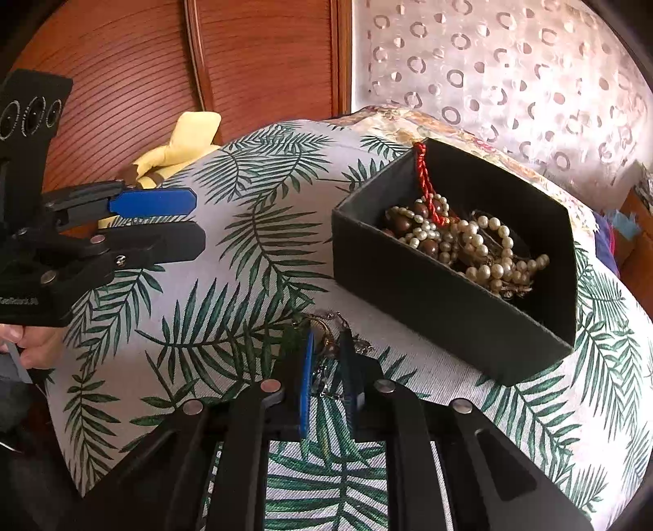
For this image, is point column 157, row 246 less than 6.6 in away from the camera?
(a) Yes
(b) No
(a) Yes

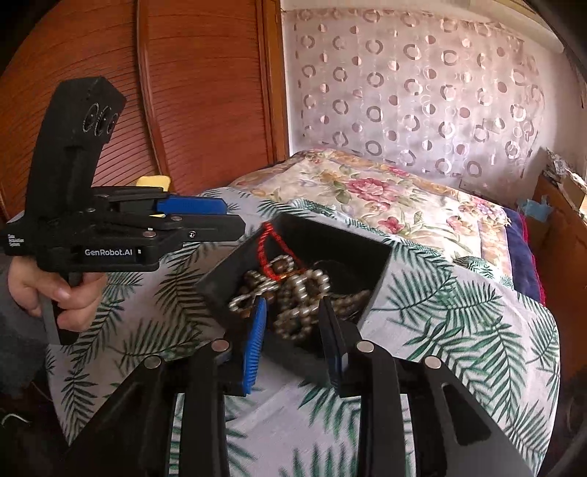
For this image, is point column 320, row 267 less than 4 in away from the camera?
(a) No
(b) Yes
(a) No

